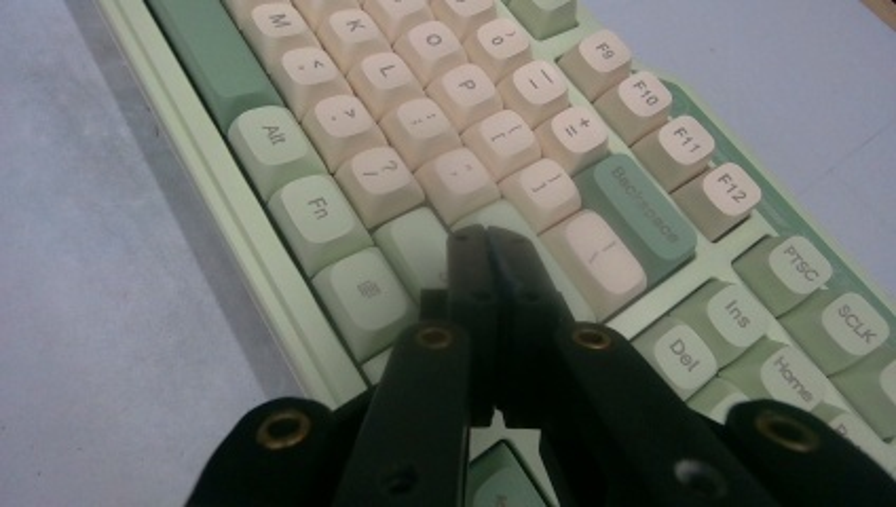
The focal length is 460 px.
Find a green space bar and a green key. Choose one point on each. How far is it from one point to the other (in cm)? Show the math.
Green space bar: pixel (216, 58), depth ≈ 12.2 cm
Green key: pixel (620, 193), depth ≈ 12.5 cm
Offset in the image plane ≈ 11.4 cm
Depth offset = 12.5 - 12.2 = 0.3 cm
Straight-line distance = √(offset in the image plane² + depth offset²) = √(11.4² + 0.3²) = 11.4 cm
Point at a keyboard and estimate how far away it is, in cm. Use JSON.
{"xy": [381, 123], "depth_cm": 12.7}
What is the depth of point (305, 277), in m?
0.11
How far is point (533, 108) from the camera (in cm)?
13.3
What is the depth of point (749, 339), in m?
0.11
